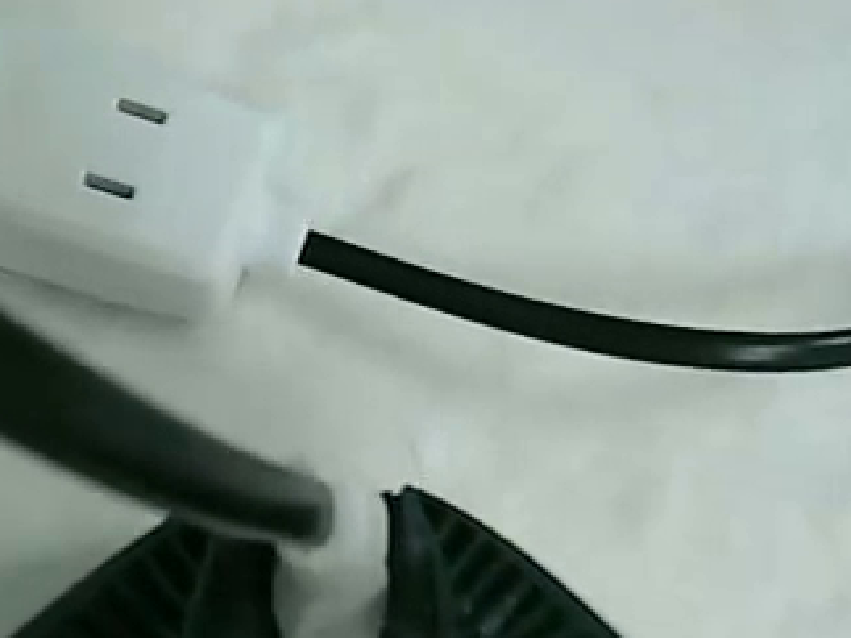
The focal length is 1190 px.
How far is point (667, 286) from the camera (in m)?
0.169
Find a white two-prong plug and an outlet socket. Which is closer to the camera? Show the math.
White two-prong plug: at (330, 628), depth ≈ 12.2 cm
Outlet socket: at (106, 185), depth ≈ 15.0 cm
Depths: 12.2 < 15.0
Closer to the camera: white two-prong plug
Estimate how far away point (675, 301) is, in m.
0.168
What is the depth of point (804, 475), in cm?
16.3
